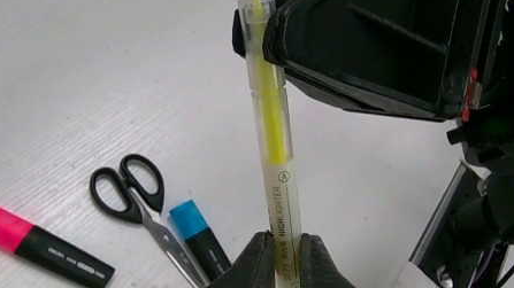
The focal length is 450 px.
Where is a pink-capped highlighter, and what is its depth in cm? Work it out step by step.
Position in the image: (5, 230)
Edge pixels: (38, 264), (52, 235)
Apparent span = sqrt((52 - 38)**2 + (264 - 235)**2) = 32 px
True span ~ 2.4 cm
Distance from the camera = focal length * true span / apparent span = 450 * 2.4 / 32 = 33.8 cm
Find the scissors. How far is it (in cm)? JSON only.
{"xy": [143, 204], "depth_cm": 41.5}
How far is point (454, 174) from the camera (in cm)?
64.8
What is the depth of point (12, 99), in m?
0.40
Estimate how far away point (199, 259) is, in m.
0.42
